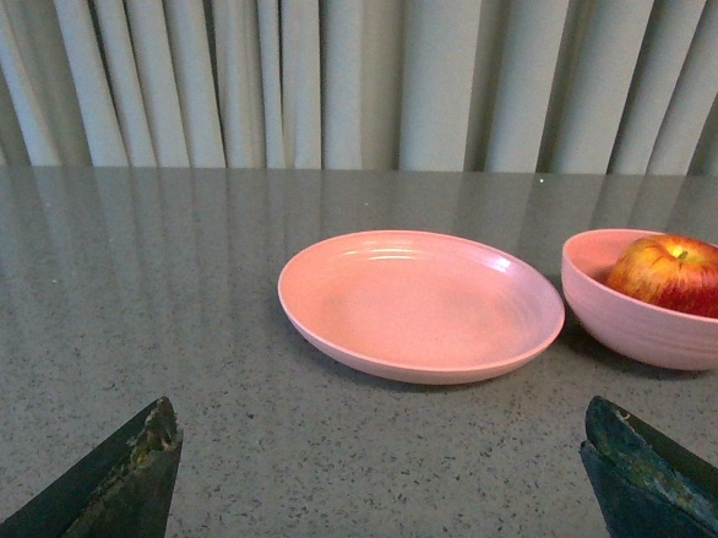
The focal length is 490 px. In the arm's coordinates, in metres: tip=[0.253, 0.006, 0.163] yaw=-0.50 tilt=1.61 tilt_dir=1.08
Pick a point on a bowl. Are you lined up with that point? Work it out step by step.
Bowl: pixel (641, 329)
Where the gripper would land if it went straight down: below the image
Error right in the image ~ 0.170 m
Error up in the image ~ 0.156 m
Image right, in the arm's axes = (cos(yaw), sin(yaw)) = (cos(-0.50), sin(-0.50)) = (0.878, -0.479)
Image up, in the arm's axes = (-sin(yaw), cos(yaw)) = (0.479, 0.878)
Move = error right * image right + error up * image up = 0.170 * (0.878, -0.479) + 0.156 * (0.479, 0.878) = (0.224, 0.056) m
New position = tip + move = (0.253, 0.006) + (0.224, 0.056) = (0.477, 0.062) m
Length of the move = sqrt(0.224**2 + 0.056**2) = 0.231 m
Lined up (within 0.02 m)? 0.231 >= 0.02, so no
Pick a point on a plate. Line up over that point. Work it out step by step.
Plate: pixel (420, 308)
Where the gripper would land if it went straight down: below the image
Error right in the image ~ 0.063 m
Error up in the image ~ 0.239 m
Image right, in the arm's axes = (cos(yaw), sin(yaw)) = (cos(-0.50), sin(-0.50)) = (0.878, -0.479)
Image up, in the arm's axes = (-sin(yaw), cos(yaw)) = (0.479, 0.878)
Move = error right * image right + error up * image up = 0.063 * (0.878, -0.479) + 0.239 * (0.479, 0.878) = (0.170, 0.180) m
New position = tip + move = (0.253, 0.006) + (0.170, 0.180) = (0.423, 0.186) m
Length of the move = sqrt(0.170**2 + 0.180**2) = 0.248 m
Lined up before the move (within 0.02 m)? 0.248 >= 0.02, so no
